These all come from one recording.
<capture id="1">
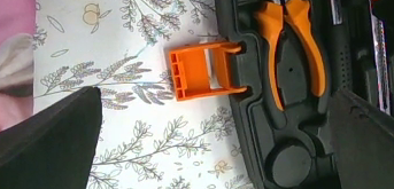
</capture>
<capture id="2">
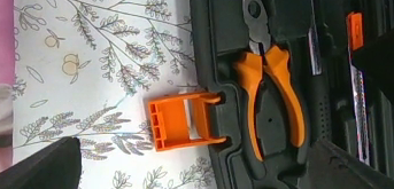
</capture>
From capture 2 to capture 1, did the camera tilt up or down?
down
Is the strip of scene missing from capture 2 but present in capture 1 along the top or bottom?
bottom
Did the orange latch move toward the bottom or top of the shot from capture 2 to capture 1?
top
